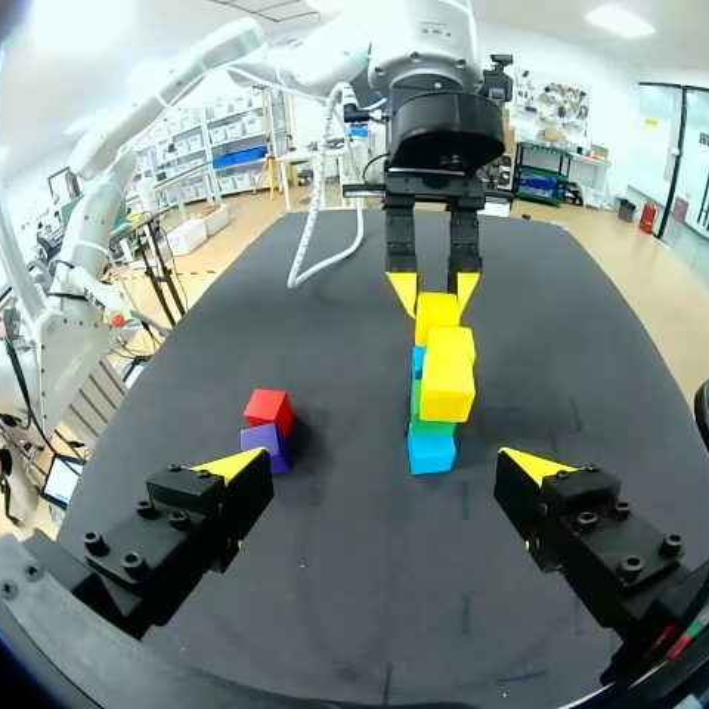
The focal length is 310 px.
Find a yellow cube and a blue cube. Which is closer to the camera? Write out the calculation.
Yellow cube: pixel (436, 309), depth ≈ 23.3 cm
Blue cube: pixel (430, 451), depth ≈ 20.9 cm
Depths: 20.9 < 23.3
Closer to the camera: blue cube
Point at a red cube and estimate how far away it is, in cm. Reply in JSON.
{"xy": [269, 406], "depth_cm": 23.6}
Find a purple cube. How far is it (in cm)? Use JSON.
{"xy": [262, 436], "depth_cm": 21.4}
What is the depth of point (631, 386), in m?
0.278
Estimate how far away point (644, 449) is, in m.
0.218
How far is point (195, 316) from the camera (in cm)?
38.1
